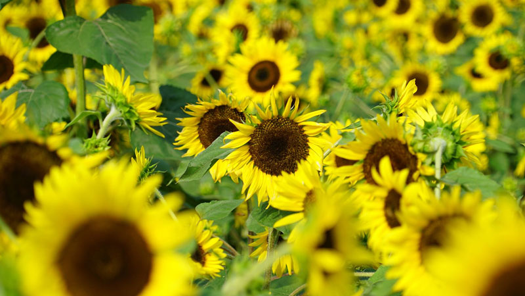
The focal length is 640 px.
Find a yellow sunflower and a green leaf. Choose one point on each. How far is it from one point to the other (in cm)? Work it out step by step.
Yellow sunflower: pixel (273, 147), depth ≈ 83.8 cm
Green leaf: pixel (109, 37), depth ≈ 98.9 cm
Offset in the image plane ≈ 30.3 cm
Depth offset = 98.9 - 83.8 = 15.1 cm
Distance = √(offset in the image plane² + depth offset²) = √(30.3² + 15.1²) = 33.9 cm
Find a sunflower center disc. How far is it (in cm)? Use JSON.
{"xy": [278, 145], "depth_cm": 84.0}
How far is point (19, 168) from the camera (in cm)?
65.5
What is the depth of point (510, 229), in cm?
56.9
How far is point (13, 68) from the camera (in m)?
1.061
